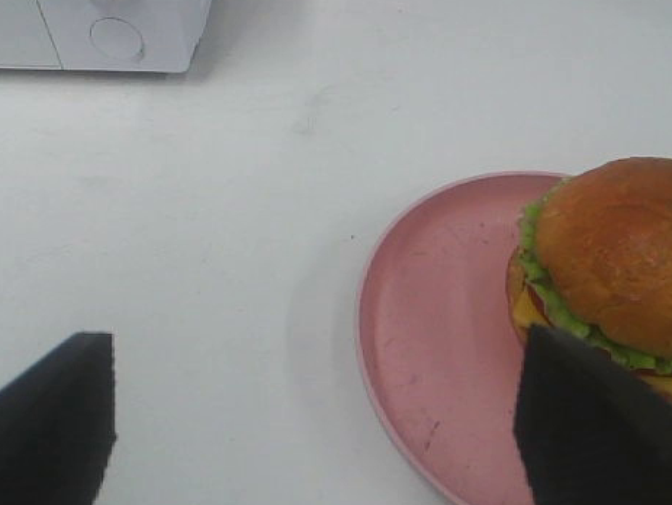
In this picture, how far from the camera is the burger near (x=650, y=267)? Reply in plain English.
Around 31.7 centimetres.

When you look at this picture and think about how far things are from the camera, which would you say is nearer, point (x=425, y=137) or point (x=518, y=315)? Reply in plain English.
That's point (x=518, y=315).

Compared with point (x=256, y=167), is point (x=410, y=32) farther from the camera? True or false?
true

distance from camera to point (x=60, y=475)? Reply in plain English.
The camera is 9.8 centimetres from point (x=60, y=475).

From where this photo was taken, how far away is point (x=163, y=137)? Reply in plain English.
About 50.1 centimetres.

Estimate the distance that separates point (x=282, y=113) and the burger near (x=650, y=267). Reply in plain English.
Around 28.2 centimetres, point to point.

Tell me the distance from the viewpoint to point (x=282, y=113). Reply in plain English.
That's 51.4 centimetres.

